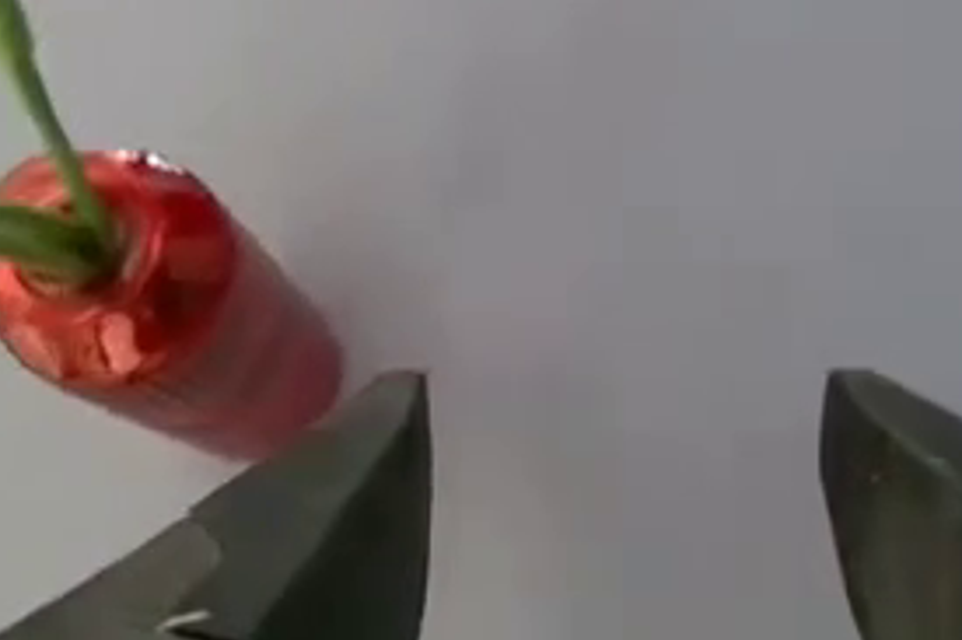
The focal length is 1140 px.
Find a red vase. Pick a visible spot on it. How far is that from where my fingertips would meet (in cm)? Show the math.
Where the fingertips would meet: pixel (627, 429), depth: about 11.0 cm
Red vase: pixel (197, 344), depth: about 22.4 cm
Forward = object depth - fingertip depth = 22.4 - 11.0 = 11.4 cm
Right of the fingertips: about -7.4 cm
Down from the fingertips: about 0.3 cm
Distance = sqrt(forward^2 + right^2 + down^2) = sqrt(11.4^2 + (-7.4)^2 + 0.3^2) = 13.6 cm
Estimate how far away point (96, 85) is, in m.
0.363
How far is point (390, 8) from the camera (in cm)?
36.8
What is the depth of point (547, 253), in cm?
34.0
